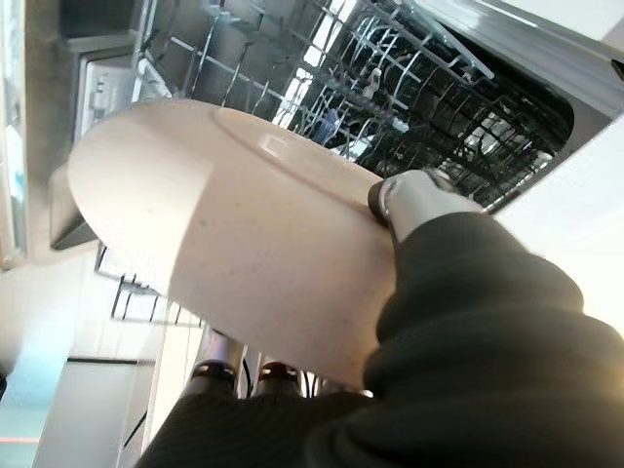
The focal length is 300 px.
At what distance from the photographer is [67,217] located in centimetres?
41.9

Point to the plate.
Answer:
(245, 235)

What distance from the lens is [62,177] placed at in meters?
0.37

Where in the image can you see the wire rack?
(390, 88)

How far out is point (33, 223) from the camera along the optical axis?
1.249 ft

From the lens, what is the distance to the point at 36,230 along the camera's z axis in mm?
390
